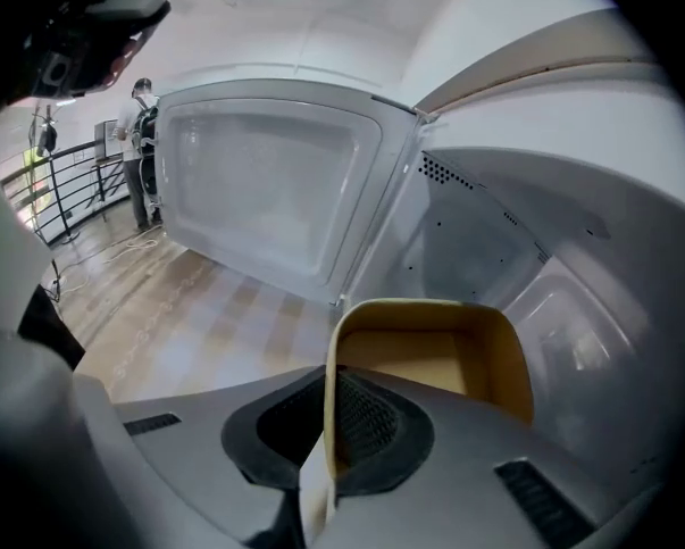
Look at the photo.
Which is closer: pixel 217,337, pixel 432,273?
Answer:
pixel 217,337
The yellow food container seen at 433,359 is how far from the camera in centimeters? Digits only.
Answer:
13.2
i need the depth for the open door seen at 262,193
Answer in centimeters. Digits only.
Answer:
17.1
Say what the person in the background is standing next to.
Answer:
The person is standing next to a dark metal railing.
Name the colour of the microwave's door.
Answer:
White or light grey.
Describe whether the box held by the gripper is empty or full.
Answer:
The box looks empty.
